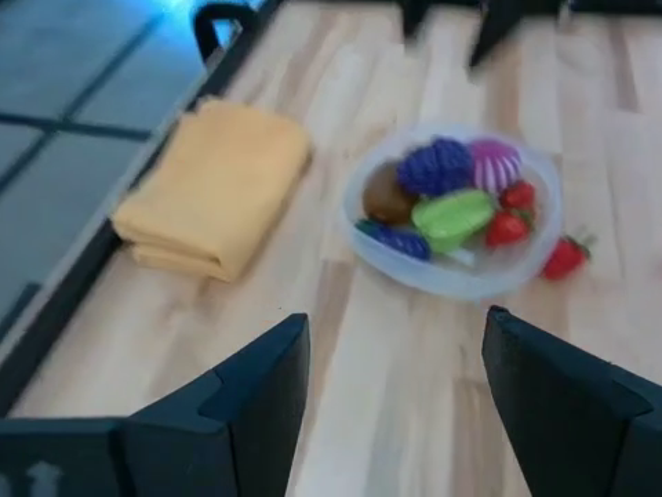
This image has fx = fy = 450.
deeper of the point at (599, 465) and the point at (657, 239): The point at (657, 239).
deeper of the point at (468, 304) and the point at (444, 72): The point at (444, 72).
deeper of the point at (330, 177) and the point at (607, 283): The point at (330, 177).
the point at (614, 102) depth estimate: 49.1 cm.
